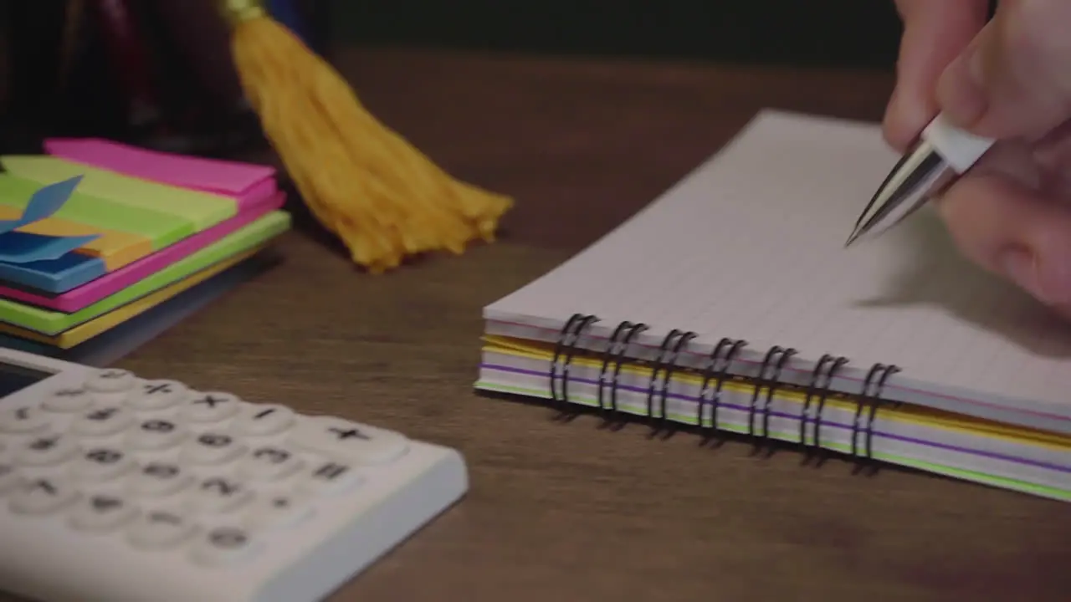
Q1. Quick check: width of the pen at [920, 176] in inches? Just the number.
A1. 0.4

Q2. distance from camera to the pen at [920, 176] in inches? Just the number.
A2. 13.5

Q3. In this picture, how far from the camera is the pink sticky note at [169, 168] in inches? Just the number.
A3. 15.5

